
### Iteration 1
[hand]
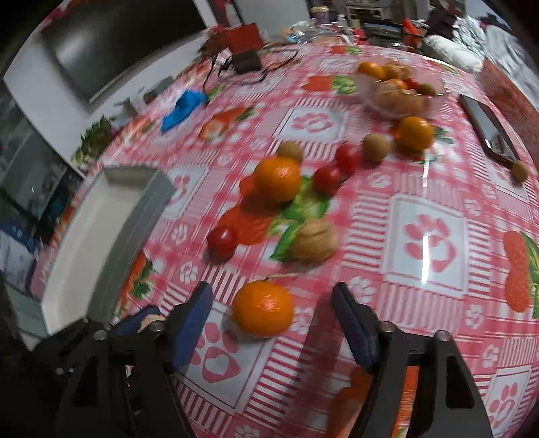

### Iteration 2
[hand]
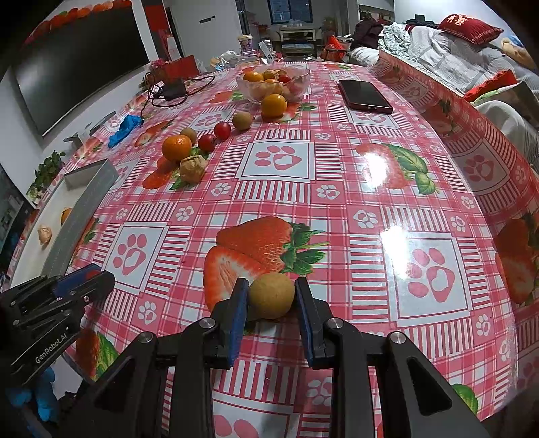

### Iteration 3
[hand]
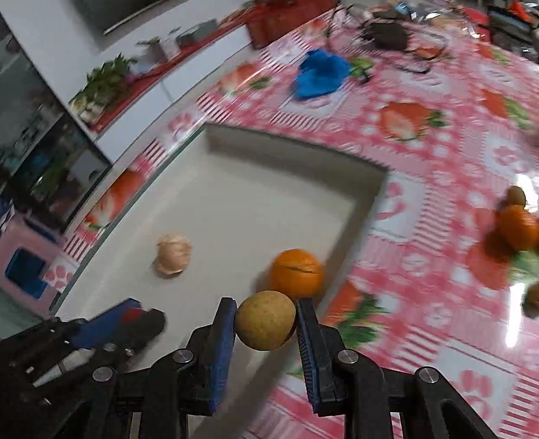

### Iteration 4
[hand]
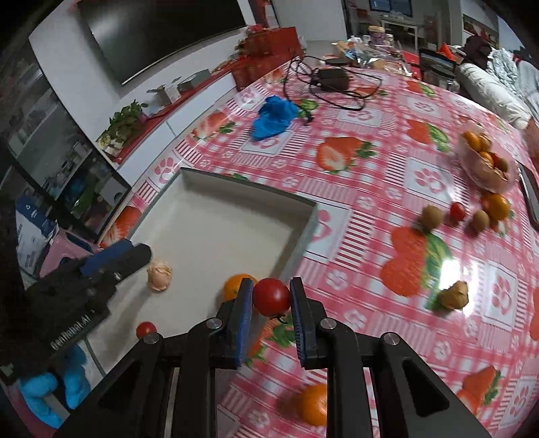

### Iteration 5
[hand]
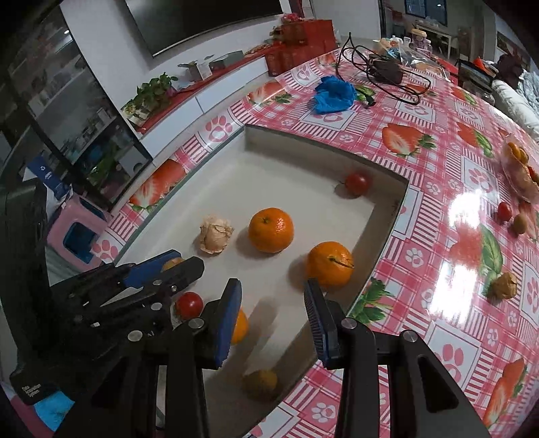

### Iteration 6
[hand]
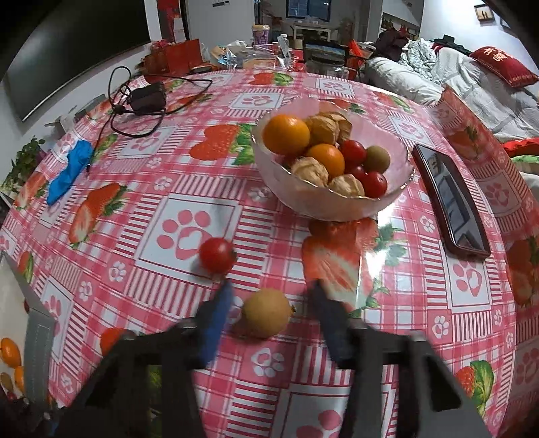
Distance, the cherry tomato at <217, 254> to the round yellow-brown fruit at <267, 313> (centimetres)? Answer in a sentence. A string stretched from the cherry tomato at <217, 254> to the round yellow-brown fruit at <267, 313> would measure 4.6 cm.
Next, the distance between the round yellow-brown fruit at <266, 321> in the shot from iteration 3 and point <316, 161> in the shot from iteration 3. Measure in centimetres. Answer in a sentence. The segment joining the round yellow-brown fruit at <266, 321> in the shot from iteration 3 and point <316, 161> in the shot from iteration 3 has a length of 16.4 cm.
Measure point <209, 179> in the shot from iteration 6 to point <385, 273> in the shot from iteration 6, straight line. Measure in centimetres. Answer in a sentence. The segment joining point <209, 179> in the shot from iteration 6 and point <385, 273> in the shot from iteration 6 has a length of 16.6 cm.
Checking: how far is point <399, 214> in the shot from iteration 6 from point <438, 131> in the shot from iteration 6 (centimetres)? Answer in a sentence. The distance from point <399, 214> in the shot from iteration 6 to point <438, 131> in the shot from iteration 6 is 28.6 cm.
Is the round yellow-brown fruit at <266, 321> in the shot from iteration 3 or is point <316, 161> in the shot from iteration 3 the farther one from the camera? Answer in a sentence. Looking at the round yellow-brown fruit at <266, 321> in the shot from iteration 3 and point <316, 161> in the shot from iteration 3, the one further back is point <316, 161> in the shot from iteration 3.
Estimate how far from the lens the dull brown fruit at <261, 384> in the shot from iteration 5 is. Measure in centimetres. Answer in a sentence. The camera is separated from the dull brown fruit at <261, 384> in the shot from iteration 5 by 11.3 cm.
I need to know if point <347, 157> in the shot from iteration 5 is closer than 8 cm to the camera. No.
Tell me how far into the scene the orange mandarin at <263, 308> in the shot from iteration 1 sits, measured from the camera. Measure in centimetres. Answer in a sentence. In camera coordinates, the orange mandarin at <263, 308> in the shot from iteration 1 has a depth of 10.5 cm.
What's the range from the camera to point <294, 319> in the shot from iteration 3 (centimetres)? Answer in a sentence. Along the camera's viewing axis, point <294, 319> in the shot from iteration 3 is 10.8 cm out.
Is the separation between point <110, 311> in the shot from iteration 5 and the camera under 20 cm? Yes.
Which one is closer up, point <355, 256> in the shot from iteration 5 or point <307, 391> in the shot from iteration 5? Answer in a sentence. Looking at point <355, 256> in the shot from iteration 5 and point <307, 391> in the shot from iteration 5, the camera sits closer to point <307, 391> in the shot from iteration 5.
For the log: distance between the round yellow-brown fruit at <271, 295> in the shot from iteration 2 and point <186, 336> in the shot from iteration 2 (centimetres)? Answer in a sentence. Between the round yellow-brown fruit at <271, 295> in the shot from iteration 2 and point <186, 336> in the shot from iteration 2, the distance is 4.8 cm.
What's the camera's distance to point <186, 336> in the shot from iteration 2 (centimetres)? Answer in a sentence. The picture puts point <186, 336> in the shot from iteration 2 at a depth of 6.5 cm.
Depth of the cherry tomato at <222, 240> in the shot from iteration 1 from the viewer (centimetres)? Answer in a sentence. The cherry tomato at <222, 240> in the shot from iteration 1 sits 14.6 cm from the camera.
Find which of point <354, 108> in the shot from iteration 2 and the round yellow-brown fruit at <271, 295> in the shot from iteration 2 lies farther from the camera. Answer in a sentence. Comparing the round yellow-brown fruit at <271, 295> in the shot from iteration 2 and point <354, 108> in the shot from iteration 2, the more distant object is point <354, 108> in the shot from iteration 2.
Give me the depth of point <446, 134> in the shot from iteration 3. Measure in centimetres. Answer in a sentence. Along the camera's viewing axis, point <446, 134> in the shot from iteration 3 is 23.4 cm out.
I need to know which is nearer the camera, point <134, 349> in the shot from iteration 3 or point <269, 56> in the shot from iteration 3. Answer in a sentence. From the camera's viewpoint, the closer of point <134, 349> in the shot from iteration 3 and point <269, 56> in the shot from iteration 3 is point <134, 349> in the shot from iteration 3.
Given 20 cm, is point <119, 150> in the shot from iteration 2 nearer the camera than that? No.
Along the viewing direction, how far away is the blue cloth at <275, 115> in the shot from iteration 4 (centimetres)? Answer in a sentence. The blue cloth at <275, 115> in the shot from iteration 4 appears at a camera distance of 32.9 cm.
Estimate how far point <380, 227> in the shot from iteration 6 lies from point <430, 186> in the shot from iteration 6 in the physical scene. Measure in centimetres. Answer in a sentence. Point <430, 186> in the shot from iteration 6 and point <380, 227> in the shot from iteration 6 sit about 10.0 cm from each other.
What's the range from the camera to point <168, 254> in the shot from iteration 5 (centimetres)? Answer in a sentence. Along the camera's viewing axis, point <168, 254> in the shot from iteration 5 is 16.8 cm out.
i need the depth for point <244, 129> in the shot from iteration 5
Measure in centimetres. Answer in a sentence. The estimated depth of point <244, 129> in the shot from iteration 5 from the camera is 24.7 cm.
